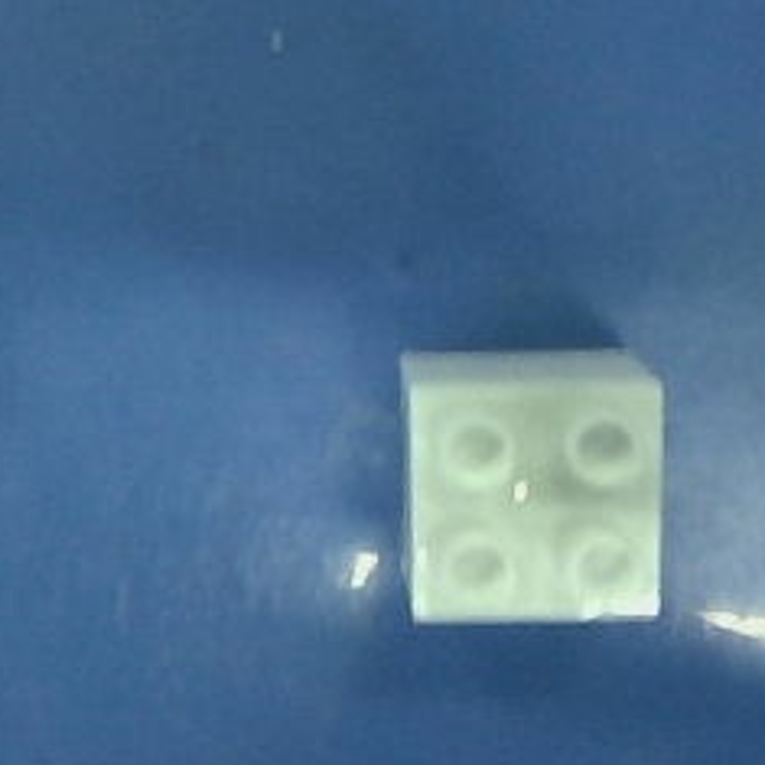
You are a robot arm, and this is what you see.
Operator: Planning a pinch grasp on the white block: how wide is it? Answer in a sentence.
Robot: Measured across, the white block comes to 3.3 cm.
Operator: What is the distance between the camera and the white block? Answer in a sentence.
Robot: From where the picture was taken, the white block is about 19.8 cm away.
